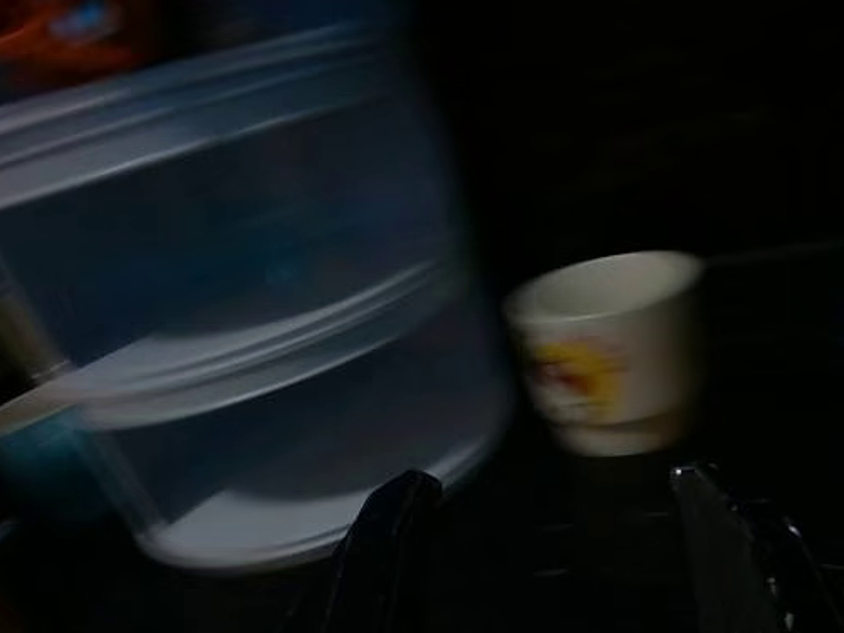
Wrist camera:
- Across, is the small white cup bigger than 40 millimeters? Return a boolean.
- True
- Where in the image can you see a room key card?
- I'd need a view that shows the room key card, and this one doesn't.
